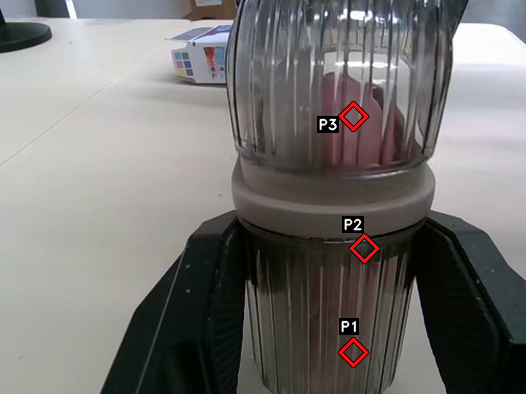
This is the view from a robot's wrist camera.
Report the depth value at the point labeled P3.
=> 6.6 cm
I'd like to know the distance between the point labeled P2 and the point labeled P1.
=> 2.9 cm
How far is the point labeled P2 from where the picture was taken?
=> 7.3 cm
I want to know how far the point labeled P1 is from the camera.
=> 8.8 cm
